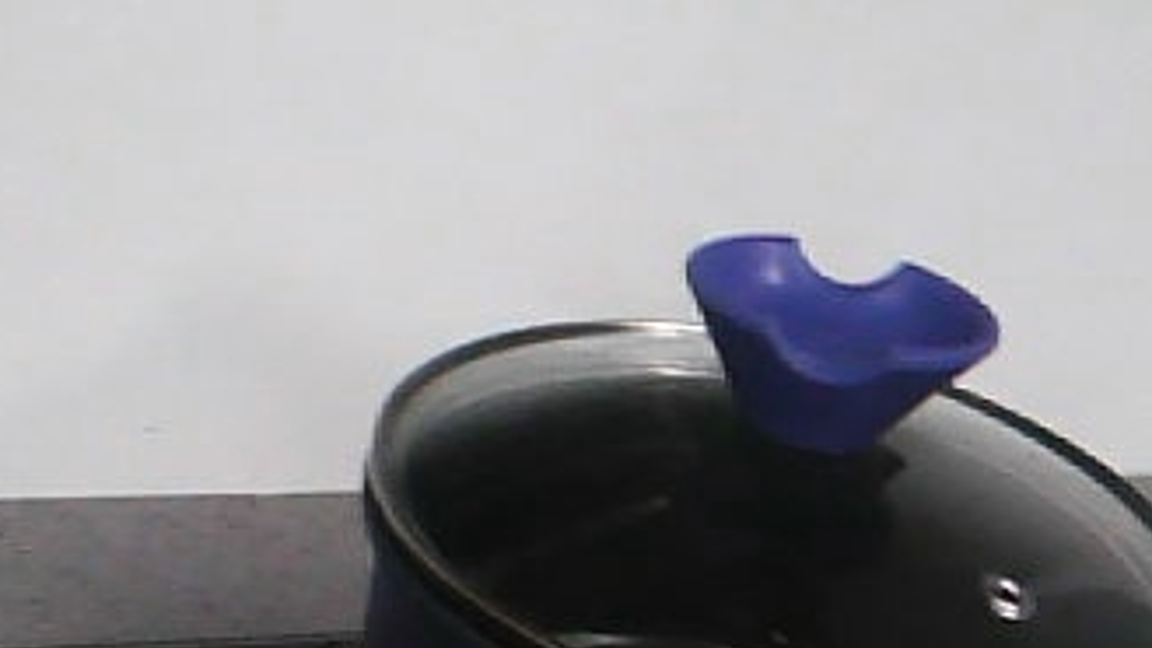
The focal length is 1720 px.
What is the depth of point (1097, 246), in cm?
68.1
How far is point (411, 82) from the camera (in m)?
0.554
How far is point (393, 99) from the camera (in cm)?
55.5
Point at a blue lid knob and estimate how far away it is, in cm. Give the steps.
Position in the image: (828, 362)
Edges: (706, 322), (952, 378)
Span in the image = sqrt((952 - 706)^2 + (378 - 322)^2) = 252 px
True span ≈ 4.5 cm
Depth = focal length * true span / span in the image = 1720 * 4.5 / 252 = 30.7 cm
